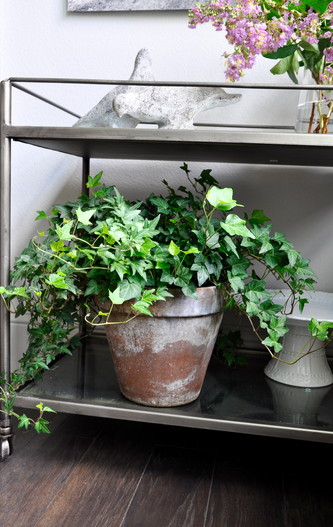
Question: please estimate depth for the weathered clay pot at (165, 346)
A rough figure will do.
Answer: 39 inches.

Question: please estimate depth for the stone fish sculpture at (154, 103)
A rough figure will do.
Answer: 42 inches.

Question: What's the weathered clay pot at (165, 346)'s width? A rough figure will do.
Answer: 9 inches.

